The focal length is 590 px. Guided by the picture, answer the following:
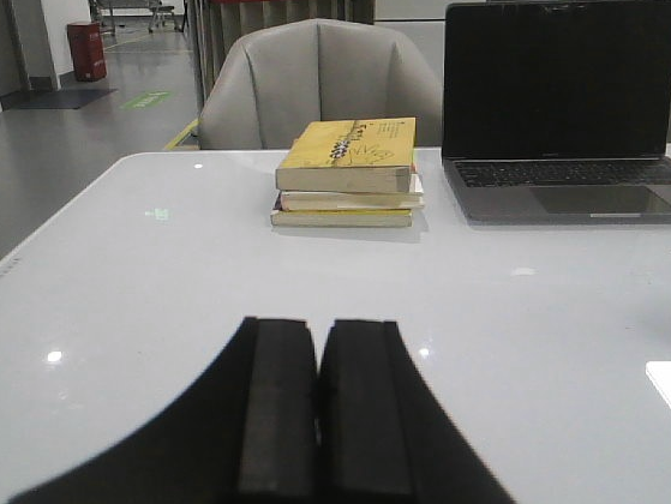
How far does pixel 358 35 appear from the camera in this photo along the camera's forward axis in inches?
45.15

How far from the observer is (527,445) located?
35.1 centimetres

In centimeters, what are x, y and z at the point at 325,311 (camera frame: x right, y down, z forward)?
(-0.8, 4.9, 48.6)

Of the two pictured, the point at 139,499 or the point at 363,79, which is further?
the point at 363,79

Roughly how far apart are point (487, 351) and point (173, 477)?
0.390 metres

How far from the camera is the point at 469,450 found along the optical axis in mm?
79

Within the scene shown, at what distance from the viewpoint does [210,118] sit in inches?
41.29

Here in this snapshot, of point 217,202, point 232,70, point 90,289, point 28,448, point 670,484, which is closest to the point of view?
point 670,484

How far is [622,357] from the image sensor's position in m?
0.426

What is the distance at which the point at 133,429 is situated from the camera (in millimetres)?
367

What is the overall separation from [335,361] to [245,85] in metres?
1.070

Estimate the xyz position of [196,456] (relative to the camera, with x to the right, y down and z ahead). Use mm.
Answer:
(-17, 25, 74)

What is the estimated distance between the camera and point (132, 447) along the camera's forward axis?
0.073m

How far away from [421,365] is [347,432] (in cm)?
34.8

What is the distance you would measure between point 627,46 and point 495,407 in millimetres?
607

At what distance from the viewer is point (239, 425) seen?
0.083 m

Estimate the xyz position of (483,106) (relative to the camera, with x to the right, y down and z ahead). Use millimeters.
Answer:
(200, -198, 800)

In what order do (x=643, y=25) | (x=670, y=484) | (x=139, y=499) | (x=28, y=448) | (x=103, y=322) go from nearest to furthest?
(x=139, y=499)
(x=670, y=484)
(x=28, y=448)
(x=103, y=322)
(x=643, y=25)

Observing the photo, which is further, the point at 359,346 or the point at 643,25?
the point at 643,25

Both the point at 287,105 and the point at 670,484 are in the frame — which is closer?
the point at 670,484

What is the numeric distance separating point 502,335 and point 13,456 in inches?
13.24

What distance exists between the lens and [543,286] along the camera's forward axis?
51.8cm

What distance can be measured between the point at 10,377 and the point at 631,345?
44.4cm
